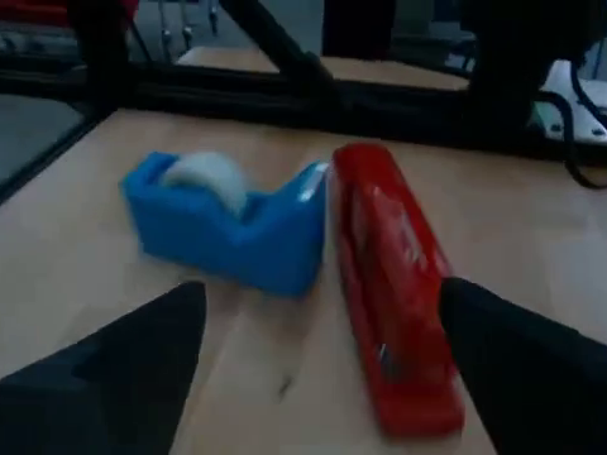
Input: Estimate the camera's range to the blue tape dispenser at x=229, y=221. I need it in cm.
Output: roughly 22.5 cm
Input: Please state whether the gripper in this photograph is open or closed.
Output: It is open.
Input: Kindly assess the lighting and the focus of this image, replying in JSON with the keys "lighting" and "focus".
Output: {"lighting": "dim", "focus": "blurry"}
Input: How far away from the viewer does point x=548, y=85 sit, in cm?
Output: roughly 38.6 cm
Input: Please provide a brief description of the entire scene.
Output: A blue tape dispenser holding a pale roll and a red object resembling a stapler rest side by side on a light wooden surface. Two dark gripper fingers enter from the lower left and lower right. Black bars and a cable run across the upper part of the view, with indistinct items beyond them.
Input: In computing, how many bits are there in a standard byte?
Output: Eight bits.
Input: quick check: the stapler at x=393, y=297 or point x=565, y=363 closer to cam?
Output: point x=565, y=363
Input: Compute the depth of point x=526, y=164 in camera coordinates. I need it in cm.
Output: roughly 34.7 cm
